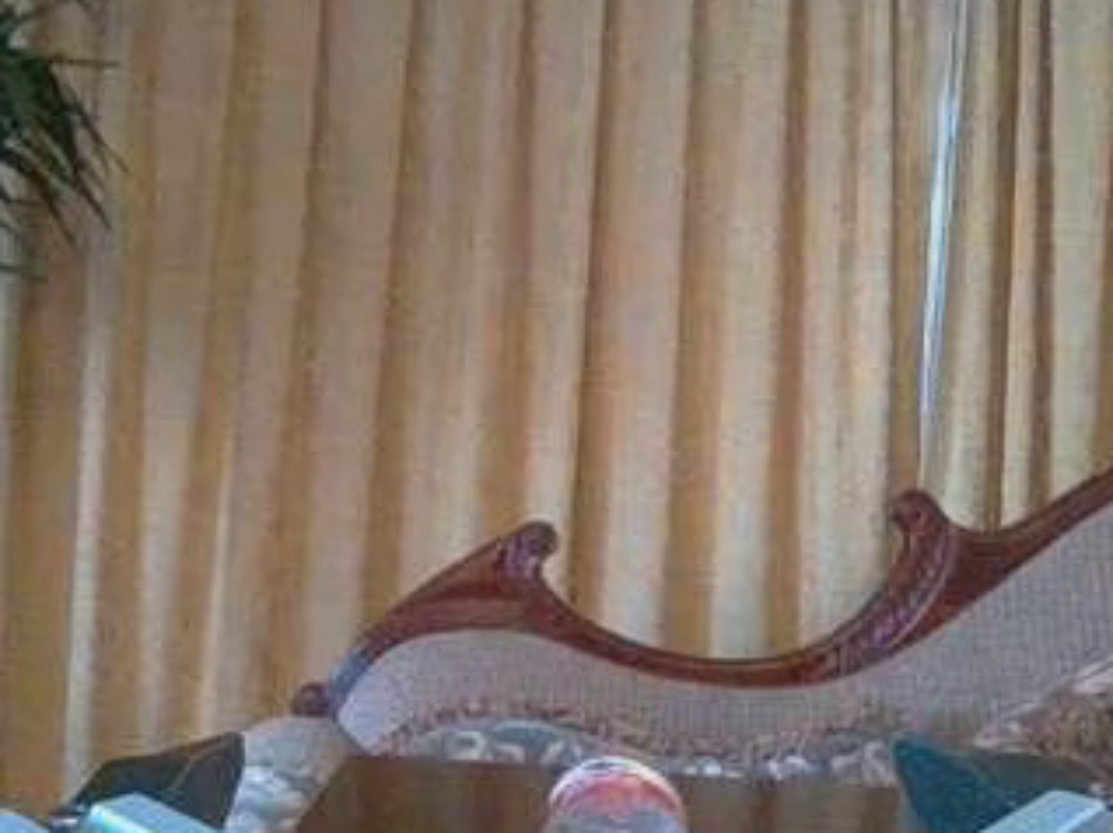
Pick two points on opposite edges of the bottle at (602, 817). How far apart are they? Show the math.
Physical size ≈ 5.7 cm
Endpoints: (547, 817), (684, 817)
Size in the image = 684 - 547 = 137 px
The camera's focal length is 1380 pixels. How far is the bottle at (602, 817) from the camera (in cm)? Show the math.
Distance from the camera = focal length * physical size / size in the image = 1380 * 5.7 / 137 = 57.4 cm
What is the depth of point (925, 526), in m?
2.04
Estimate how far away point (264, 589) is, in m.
2.59
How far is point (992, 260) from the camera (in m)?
2.54
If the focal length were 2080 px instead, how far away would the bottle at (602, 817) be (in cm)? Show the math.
Distance from the camera = focal length * physical size / size in the image = 2080 * 5.7 / 137 = 86.5 cm
